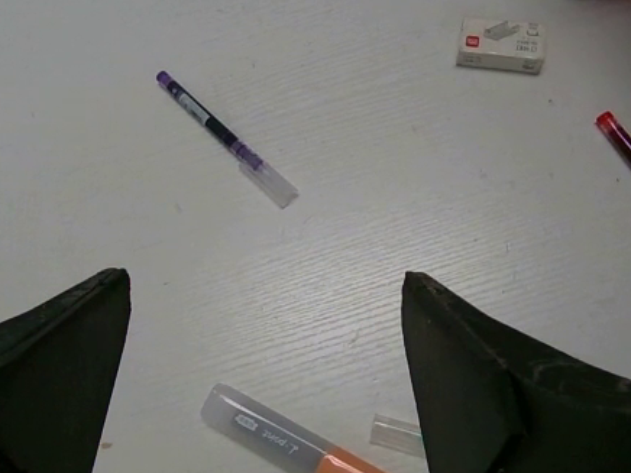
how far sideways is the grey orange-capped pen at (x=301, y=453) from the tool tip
16 mm right
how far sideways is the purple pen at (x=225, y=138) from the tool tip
36 mm left
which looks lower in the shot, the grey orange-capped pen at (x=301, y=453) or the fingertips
the grey orange-capped pen at (x=301, y=453)
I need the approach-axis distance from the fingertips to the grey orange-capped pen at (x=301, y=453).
17 mm
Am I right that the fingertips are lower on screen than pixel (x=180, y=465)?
no
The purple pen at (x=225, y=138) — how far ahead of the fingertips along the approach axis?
210 mm
